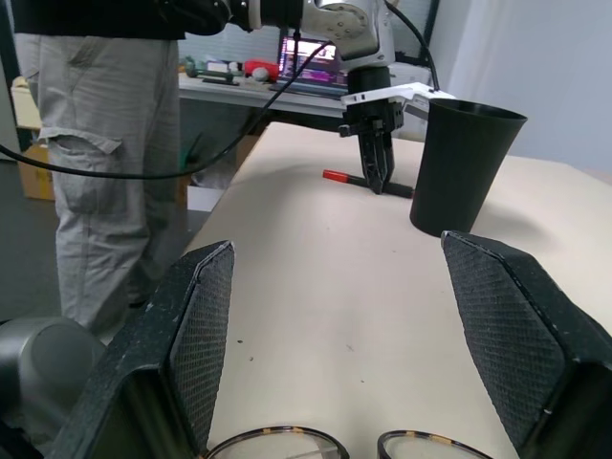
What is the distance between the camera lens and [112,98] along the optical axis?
0.741 m

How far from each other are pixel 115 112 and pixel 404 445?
797 mm

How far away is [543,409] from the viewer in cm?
6.2

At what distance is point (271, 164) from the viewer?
0.511 m

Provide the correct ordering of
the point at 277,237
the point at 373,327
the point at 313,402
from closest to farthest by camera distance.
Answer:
the point at 313,402, the point at 373,327, the point at 277,237

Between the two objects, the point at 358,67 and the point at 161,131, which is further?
the point at 161,131

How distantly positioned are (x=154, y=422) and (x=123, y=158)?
847 mm

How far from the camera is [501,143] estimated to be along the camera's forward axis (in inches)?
12.90

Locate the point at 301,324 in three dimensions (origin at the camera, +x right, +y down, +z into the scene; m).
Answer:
(-0.002, 0.058, 0.228)

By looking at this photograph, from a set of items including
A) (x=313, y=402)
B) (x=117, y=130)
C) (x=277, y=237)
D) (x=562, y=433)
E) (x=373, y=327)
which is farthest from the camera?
(x=117, y=130)

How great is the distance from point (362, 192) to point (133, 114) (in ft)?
1.860

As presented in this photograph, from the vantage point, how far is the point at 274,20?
393 millimetres

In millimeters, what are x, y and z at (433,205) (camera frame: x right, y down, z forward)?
(121, -22, 354)

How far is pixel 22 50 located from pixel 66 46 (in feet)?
0.294

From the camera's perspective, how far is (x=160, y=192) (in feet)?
3.115

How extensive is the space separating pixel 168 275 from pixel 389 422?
0.471 ft

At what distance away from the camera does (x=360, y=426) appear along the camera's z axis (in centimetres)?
16.9

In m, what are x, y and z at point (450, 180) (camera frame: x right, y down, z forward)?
(0.131, -0.043, 0.338)

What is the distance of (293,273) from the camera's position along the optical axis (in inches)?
10.95

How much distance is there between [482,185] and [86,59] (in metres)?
0.726

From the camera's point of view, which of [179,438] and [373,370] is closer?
[179,438]

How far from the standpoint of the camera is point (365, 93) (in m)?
0.408

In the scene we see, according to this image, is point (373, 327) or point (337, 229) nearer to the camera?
point (373, 327)
